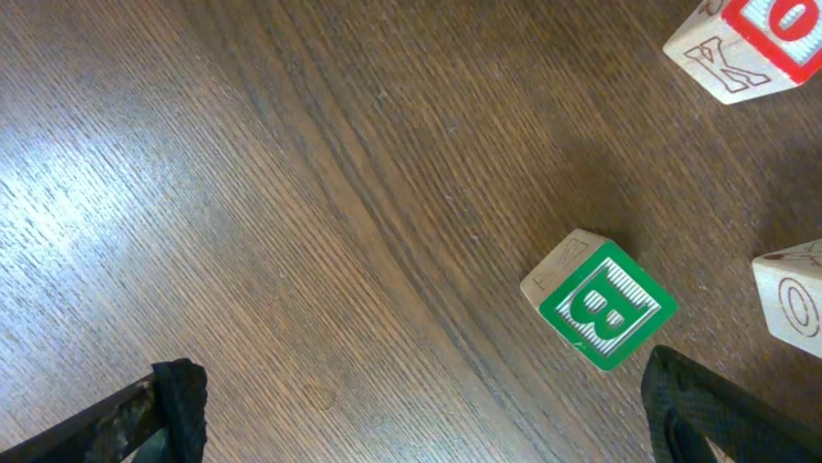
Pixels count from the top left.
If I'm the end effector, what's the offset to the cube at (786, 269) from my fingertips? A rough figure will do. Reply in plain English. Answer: 0.12 meters right, 0.00 meters up and 0.04 meters forward to get there.
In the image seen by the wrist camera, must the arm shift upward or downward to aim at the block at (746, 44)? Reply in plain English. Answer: Up, toward the block at (746, 44).
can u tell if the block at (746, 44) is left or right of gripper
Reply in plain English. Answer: Right for the block at (746, 44).
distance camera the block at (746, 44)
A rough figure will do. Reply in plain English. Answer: I'd say 0.11 meters.
